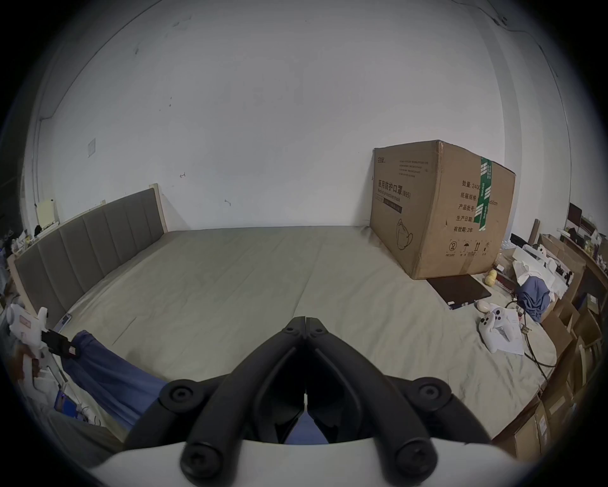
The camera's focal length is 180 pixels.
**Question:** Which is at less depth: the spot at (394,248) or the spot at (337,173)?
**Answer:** The spot at (394,248)

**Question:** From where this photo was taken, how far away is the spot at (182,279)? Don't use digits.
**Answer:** Sixty centimetres

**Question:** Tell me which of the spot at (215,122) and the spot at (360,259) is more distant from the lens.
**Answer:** The spot at (215,122)

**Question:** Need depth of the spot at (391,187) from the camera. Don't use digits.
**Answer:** Seventy-eight centimetres

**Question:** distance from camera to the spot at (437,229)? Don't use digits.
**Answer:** Fifty centimetres

